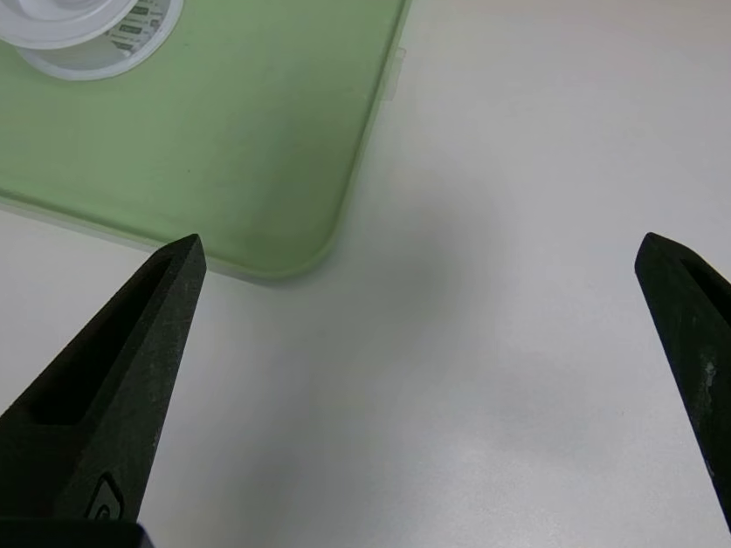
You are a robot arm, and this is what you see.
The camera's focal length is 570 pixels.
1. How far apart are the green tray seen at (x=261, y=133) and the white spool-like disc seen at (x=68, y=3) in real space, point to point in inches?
Roughly 4.8 inches
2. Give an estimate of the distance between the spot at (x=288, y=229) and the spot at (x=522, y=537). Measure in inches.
Roughly 7.3 inches
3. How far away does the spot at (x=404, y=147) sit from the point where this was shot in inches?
Roughly 11.6 inches
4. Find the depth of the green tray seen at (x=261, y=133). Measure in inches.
Roughly 11.8 inches
